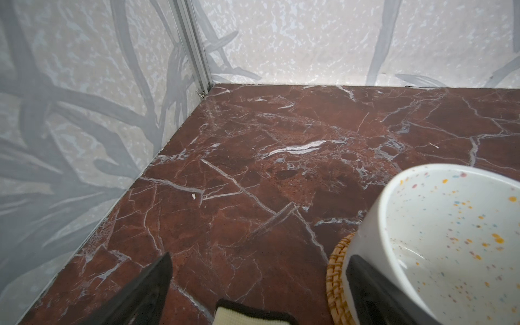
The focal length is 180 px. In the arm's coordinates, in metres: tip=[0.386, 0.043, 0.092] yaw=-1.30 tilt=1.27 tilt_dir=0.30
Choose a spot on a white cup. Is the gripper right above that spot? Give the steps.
White cup: at (450, 239)
Where the gripper would land: (268, 303)
Offset right in the picture ≈ 0.124 m
Offset up in the picture ≈ 0.018 m
Picture right, in the arm's axes = (cos(yaw), sin(yaw)) = (cos(-1.30), sin(-1.30)) = (0.267, -0.964)
Picture up, in the arm's axes = (-sin(yaw), cos(yaw)) = (0.964, 0.267)
Move = offset right × picture right + offset up × picture up = 0.124 × (0.267, -0.964) + 0.018 × (0.964, 0.267) = (0.050, -0.115) m
Target = tip + move = (0.386, 0.043) + (0.050, -0.115) = (0.436, -0.072) m
Distance to move = √(0.050² + (-0.115)²) = 0.125 m
Lined up (within 0.02 m)? 0.125 ≥ 0.02, so no
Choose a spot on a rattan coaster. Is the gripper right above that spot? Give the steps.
Rattan coaster: at (336, 278)
Where the gripper would land: (268, 303)
Offset right in the picture ≈ 0.056 m
Offset up in the picture ≈ 0.010 m
Picture right, in the arm's axes = (cos(yaw), sin(yaw)) = (cos(-1.30), sin(-1.30)) = (0.267, -0.964)
Picture up, in the arm's axes = (-sin(yaw), cos(yaw)) = (0.964, 0.267)
Move = offset right × picture right + offset up × picture up = 0.056 × (0.267, -0.964) + 0.010 × (0.964, 0.267) = (0.025, -0.051) m
Target = tip + move = (0.386, 0.043) + (0.025, -0.051) = (0.411, -0.008) m
Distance to move = √(0.025² + (-0.051)²) = 0.057 m
Lined up (within 0.02 m)? 0.057 ≥ 0.02, so no
